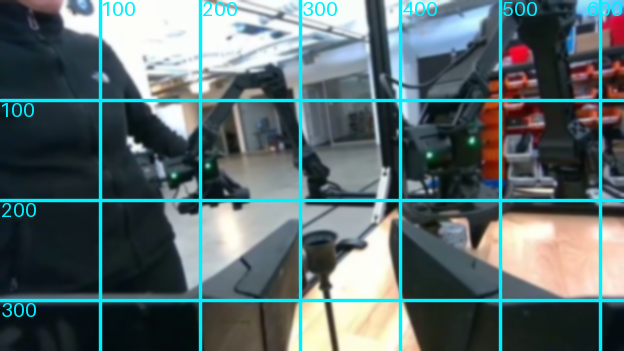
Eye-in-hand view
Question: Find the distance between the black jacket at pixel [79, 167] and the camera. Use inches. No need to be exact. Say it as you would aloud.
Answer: Eighteen inches

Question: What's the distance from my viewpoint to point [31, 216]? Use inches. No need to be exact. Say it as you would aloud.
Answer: Sixteen inches

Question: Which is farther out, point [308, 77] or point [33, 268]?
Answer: Point [308, 77]

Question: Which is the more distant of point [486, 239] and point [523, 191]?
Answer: Point [523, 191]

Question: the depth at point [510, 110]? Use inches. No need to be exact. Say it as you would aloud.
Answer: Eighty-one inches

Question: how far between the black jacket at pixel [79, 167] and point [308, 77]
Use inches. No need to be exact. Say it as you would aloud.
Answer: One hundred ninety-three inches

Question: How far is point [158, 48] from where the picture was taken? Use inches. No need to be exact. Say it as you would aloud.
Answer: One hundred eighty-four inches

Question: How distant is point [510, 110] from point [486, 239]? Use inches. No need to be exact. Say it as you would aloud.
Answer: Seventy-three inches

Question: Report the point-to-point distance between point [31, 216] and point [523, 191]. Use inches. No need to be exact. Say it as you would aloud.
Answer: Thirty-five inches

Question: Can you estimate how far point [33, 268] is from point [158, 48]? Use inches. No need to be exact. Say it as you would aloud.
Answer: Two hundred one inches

